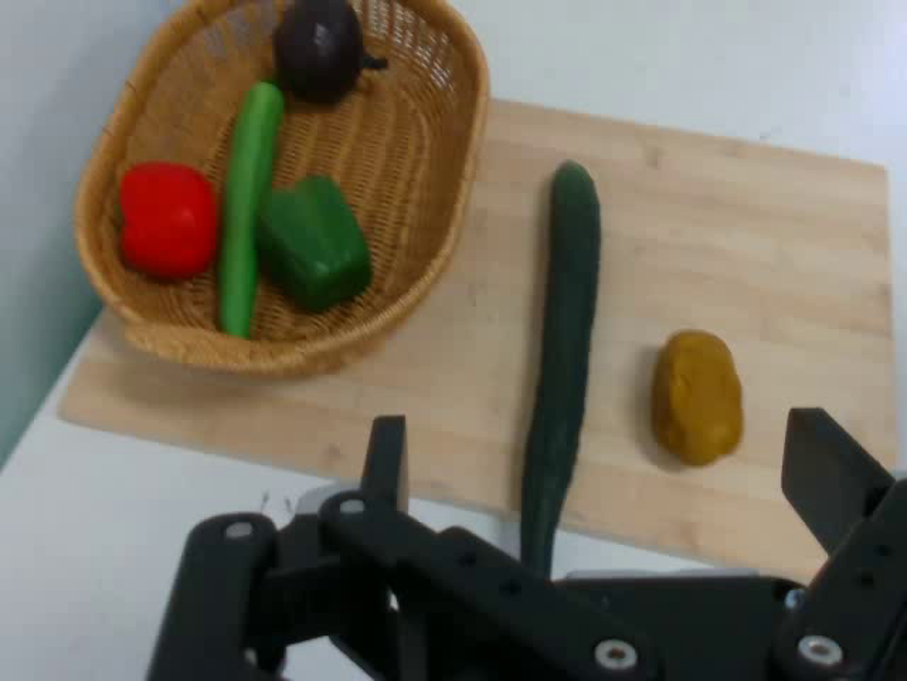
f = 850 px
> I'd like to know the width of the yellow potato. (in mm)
approx. 56 millimeters
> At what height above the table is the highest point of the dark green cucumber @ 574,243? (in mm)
approx. 40 millimeters
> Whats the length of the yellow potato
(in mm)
approx. 90 millimeters
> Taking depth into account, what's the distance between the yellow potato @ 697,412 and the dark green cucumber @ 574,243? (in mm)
approx. 153 millimeters
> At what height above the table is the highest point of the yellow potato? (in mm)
approx. 51 millimeters
